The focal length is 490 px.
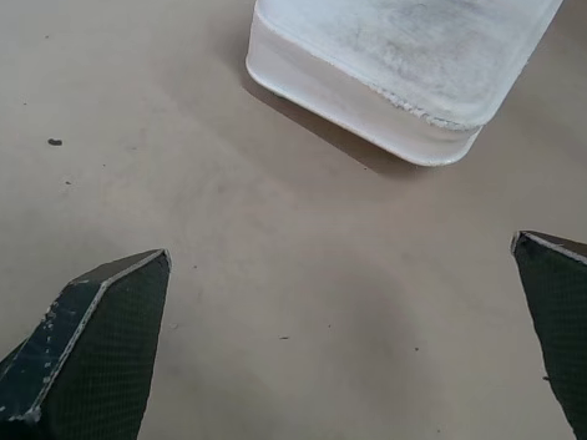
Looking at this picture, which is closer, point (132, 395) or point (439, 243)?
point (132, 395)

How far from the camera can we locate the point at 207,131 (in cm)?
16.2

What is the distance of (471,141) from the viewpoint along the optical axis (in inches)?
6.32

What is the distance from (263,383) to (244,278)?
2.9 cm

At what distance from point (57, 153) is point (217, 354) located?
0.076m

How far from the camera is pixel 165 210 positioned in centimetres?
14.1

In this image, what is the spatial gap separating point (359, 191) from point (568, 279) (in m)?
0.089

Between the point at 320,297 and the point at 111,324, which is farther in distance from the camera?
the point at 320,297

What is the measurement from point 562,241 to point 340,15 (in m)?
0.111

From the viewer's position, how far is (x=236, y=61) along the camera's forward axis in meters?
0.186

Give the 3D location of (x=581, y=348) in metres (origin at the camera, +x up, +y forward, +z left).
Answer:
(-0.020, 0.076, -0.045)

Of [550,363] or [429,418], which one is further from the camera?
[429,418]

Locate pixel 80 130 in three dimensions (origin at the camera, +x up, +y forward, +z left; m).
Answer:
(0.027, 0.151, 0.065)

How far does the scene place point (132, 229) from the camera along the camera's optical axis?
5.31 inches

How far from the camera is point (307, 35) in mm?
156

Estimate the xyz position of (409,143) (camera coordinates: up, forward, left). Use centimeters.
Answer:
(2.4, 15.4, -3.6)

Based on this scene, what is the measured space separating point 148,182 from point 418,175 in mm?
91

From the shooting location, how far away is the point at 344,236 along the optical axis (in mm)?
150

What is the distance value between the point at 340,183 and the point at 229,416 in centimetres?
8.3

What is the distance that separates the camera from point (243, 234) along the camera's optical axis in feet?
0.466

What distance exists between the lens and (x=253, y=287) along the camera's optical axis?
13.3 cm
